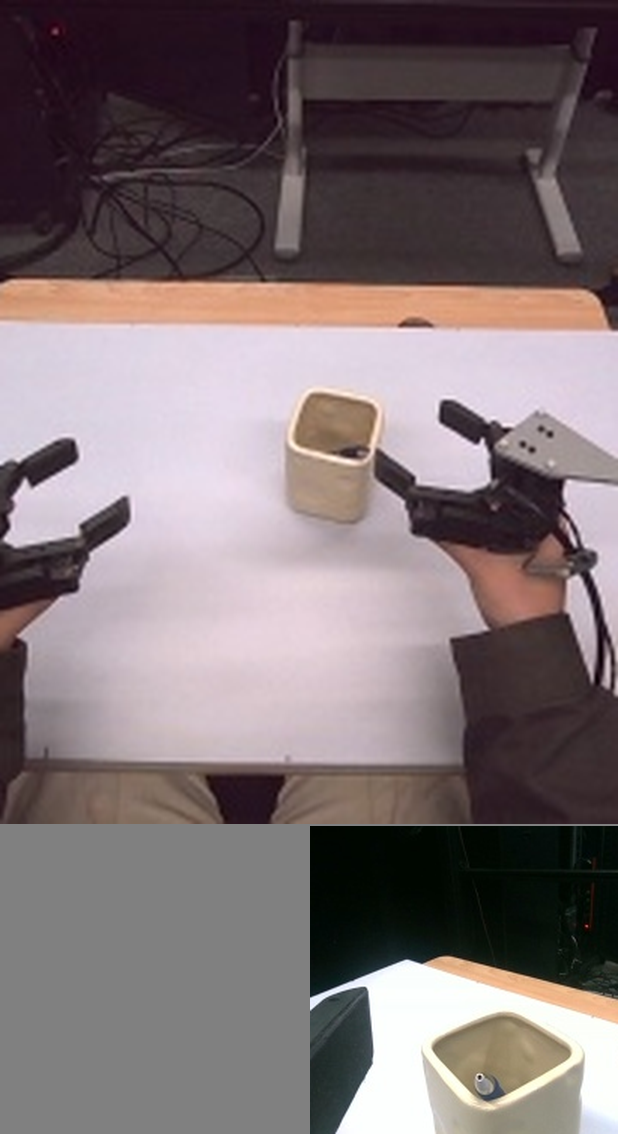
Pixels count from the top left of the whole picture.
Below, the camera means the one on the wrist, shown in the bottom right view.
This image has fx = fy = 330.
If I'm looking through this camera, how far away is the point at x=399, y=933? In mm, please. 1431 mm
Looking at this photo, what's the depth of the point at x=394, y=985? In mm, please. 563 mm
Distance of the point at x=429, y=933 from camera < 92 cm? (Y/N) N
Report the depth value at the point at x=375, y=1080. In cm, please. 34.3 cm
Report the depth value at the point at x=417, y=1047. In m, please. 0.392 m
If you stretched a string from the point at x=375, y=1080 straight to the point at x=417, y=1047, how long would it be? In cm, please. 6.6 cm
